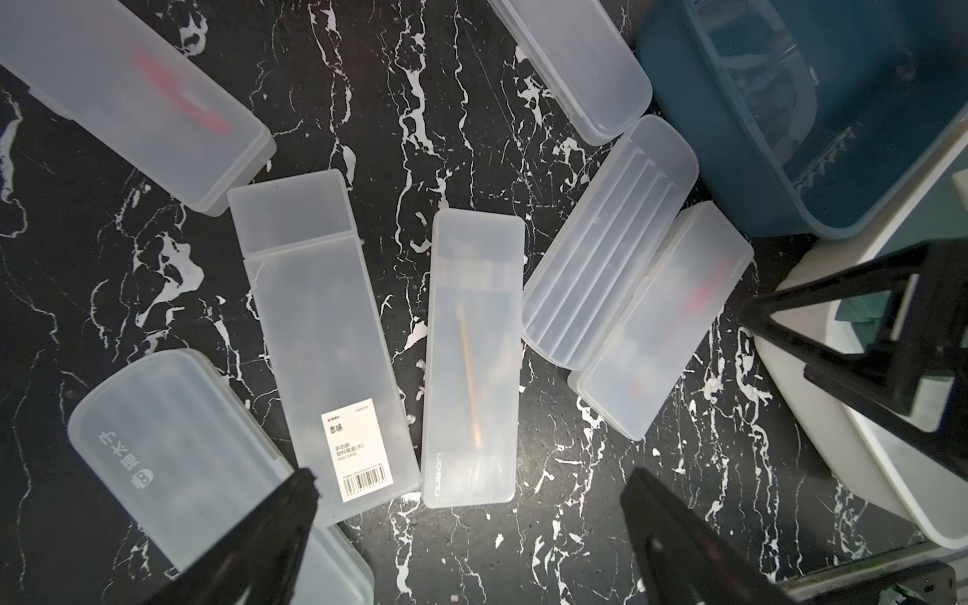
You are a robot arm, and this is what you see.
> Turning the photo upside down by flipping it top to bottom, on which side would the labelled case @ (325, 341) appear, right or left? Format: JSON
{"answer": "left"}
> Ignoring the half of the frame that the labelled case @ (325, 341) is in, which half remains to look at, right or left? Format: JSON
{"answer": "right"}
